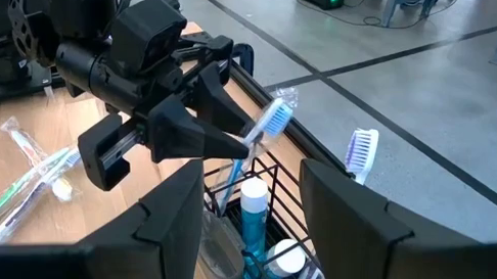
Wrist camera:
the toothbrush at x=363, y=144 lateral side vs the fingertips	right
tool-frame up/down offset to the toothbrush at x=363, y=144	down 4.1 cm
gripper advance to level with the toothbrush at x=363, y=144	10.8 cm
